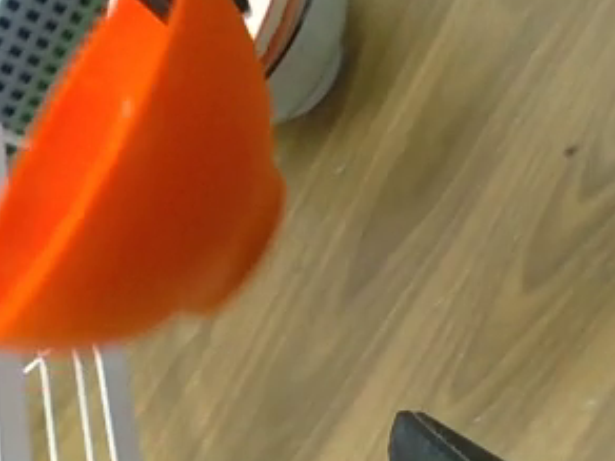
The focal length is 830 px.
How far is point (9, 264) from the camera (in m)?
0.246
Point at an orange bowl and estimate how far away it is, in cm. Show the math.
Position in the image: (140, 205)
Edge pixels: (70, 346), (237, 12)
Apparent size = sqrt((237 - 70)^2 + (346 - 12)^2) = 373 px
Real size: about 8.6 cm
Depth = focal length * real size / apparent size = 830 * 8.6 / 373 = 19.1 cm
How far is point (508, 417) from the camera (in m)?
0.272
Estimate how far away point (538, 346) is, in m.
0.270
